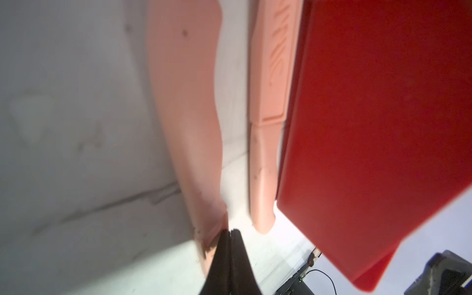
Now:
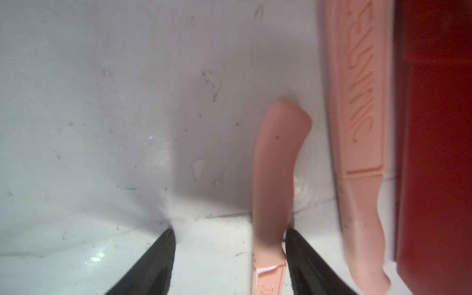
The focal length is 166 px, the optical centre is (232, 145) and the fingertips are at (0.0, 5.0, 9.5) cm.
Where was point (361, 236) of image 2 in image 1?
[265, 182]
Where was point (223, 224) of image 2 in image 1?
[109, 220]
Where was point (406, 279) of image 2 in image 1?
[284, 209]
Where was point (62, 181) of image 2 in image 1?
out of view
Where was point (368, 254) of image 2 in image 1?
[267, 198]
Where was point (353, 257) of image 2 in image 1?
[256, 206]
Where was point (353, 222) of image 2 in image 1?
[261, 172]
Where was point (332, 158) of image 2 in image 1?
[249, 106]
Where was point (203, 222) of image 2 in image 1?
[61, 229]
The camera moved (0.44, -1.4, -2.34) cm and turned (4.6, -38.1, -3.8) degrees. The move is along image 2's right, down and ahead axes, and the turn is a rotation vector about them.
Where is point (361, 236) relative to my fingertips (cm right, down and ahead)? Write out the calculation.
Same point in image 1: (265, 182)
Lens distortion: small
Corrected for the turn = (265, 182) rotated by (-4.6, 38.1, 3.8) degrees = (424, 228)
Disparity in x = 424 - 361 = 63 px
Pixels from centre = 424 - 232 = 192 px
Depth = (focal length * move right - pixels from centre * move ahead) / disparity = (166 * 0.44 - 192 * (-2.34)) / 63 = (73.04 - (-449.28)) / 63 = 522.32 / 63 = 8.3 cm
Right of the camera: about 6.4 cm
Down from the camera: about 4.3 cm
Offset = (right, down, depth) - fingertips = (6.4, 4.3, 8.3) - (0.0, 5.0, 9.5) = (6.4, -0.7, -1.2) cm
Would the fingertips close on that exact spot? no
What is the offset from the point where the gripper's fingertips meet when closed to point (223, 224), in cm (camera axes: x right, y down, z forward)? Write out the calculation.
Same point in image 1: (109, 220)
Lens distortion: small
Corrected for the turn = (109, 220) rotated by (-4.6, 38.1, 3.8) degrees = (231, 216)
Disparity in x = 231 - 223 = 8 px, too small to triangulate
Depth: about 9.3 cm
Right of the camera: about -0.5 cm
Down from the camera: about 4.1 cm
Offset = (right, down, depth) - fingertips = (-0.5, 4.1, 9.3) - (0.0, 5.0, 9.5) = (-0.5, -0.9, -0.2) cm
Would the fingertips close on that exact spot? yes
